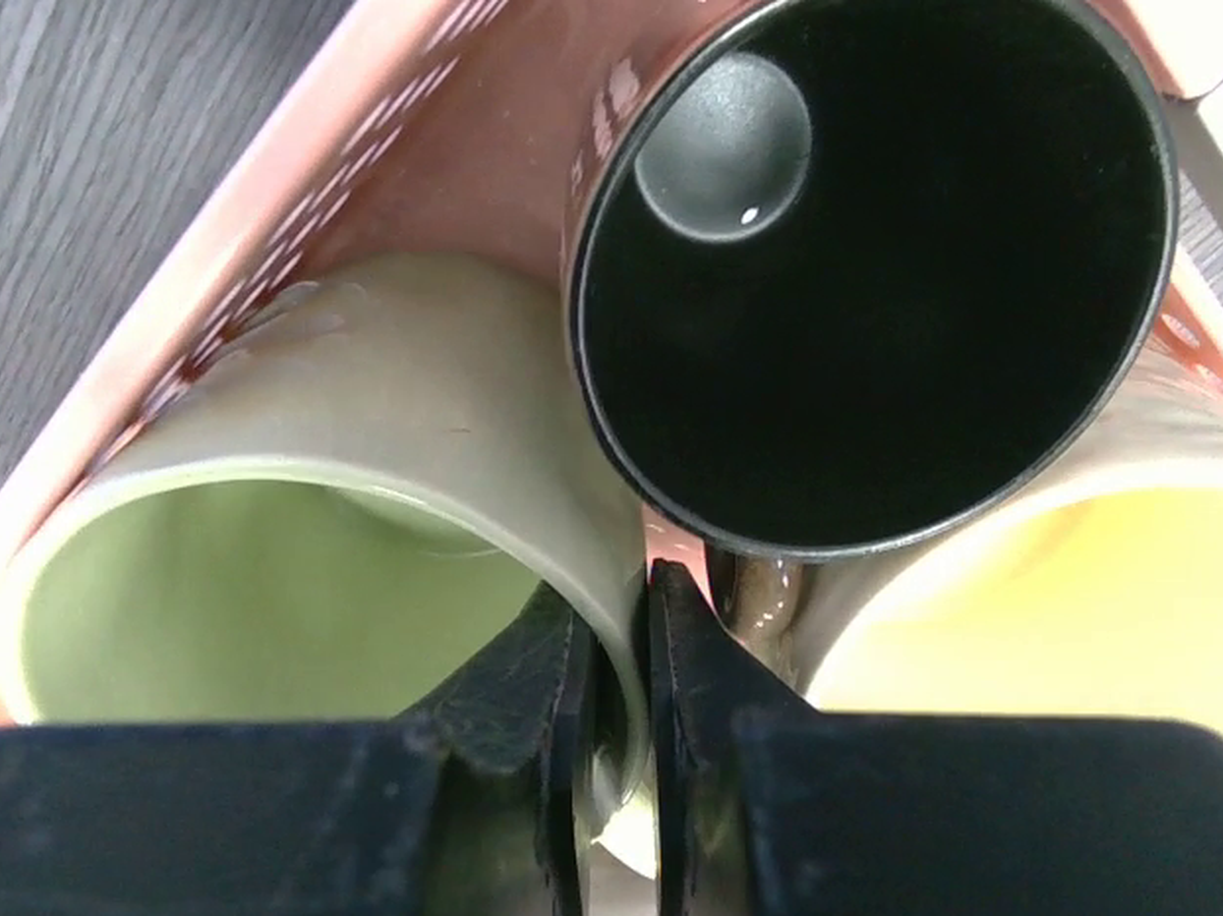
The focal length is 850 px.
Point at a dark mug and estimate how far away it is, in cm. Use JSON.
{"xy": [875, 201], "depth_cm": 14.4}
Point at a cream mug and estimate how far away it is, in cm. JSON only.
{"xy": [313, 539], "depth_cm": 17.1}
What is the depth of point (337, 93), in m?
0.081
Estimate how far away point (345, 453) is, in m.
0.096
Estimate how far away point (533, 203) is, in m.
0.166
